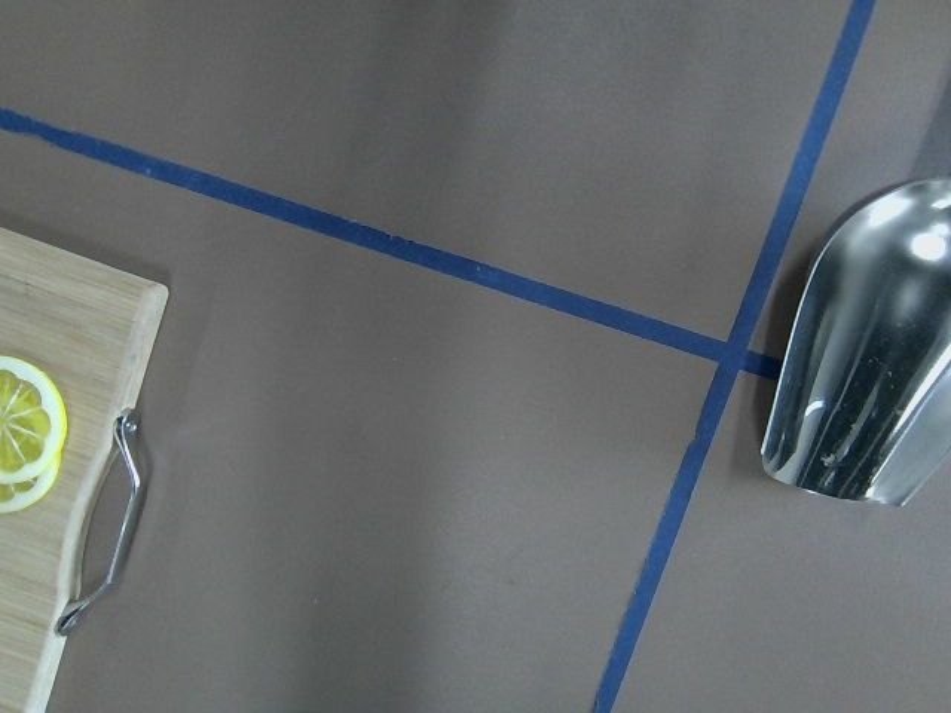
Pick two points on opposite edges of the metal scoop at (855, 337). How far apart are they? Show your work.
Actual size ≈ 13.0 cm
Edges: (855, 205), (855, 499)
Size in the image = 499 − 205 = 294 px
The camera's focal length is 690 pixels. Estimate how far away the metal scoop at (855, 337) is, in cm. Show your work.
Distance from the camera = focal length × actual size / size in the image = 690 × 13.0 / 294 = 30.5 cm
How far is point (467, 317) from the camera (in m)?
0.32
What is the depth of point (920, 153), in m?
0.31
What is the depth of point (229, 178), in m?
0.32
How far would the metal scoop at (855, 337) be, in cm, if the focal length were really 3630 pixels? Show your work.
Distance from the camera = focal length × actual size / size in the image = 3630 × 13.0 / 294 = 160.5 cm
